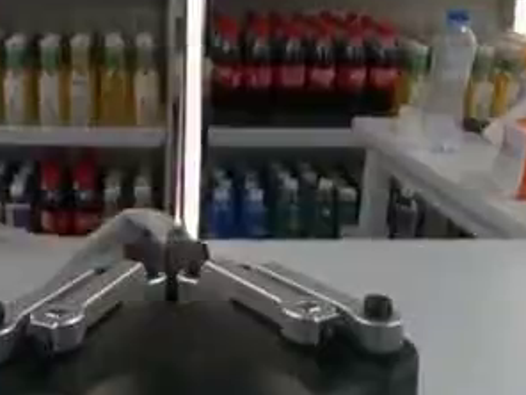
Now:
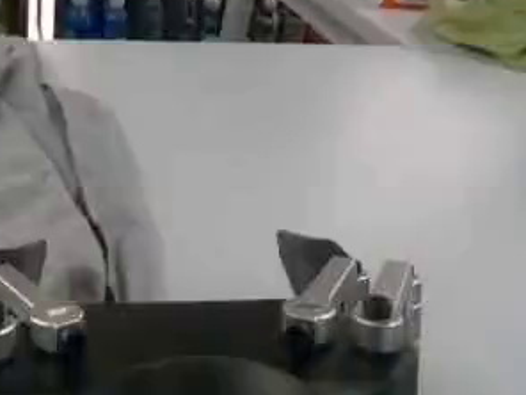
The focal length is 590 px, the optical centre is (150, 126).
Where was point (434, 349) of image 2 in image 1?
out of view
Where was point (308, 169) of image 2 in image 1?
[451, 359]
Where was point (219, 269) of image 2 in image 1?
out of view
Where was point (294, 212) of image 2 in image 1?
out of view
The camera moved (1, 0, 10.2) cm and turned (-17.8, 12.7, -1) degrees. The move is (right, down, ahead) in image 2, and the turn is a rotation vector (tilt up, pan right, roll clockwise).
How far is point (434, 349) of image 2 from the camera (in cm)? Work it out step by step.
In image 1: out of view, so can't triangulate
Estimated depth ≈ 25.6 cm
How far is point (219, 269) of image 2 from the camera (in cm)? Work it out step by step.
In image 1: out of view, so can't triangulate
Estimated depth ≈ 28.4 cm
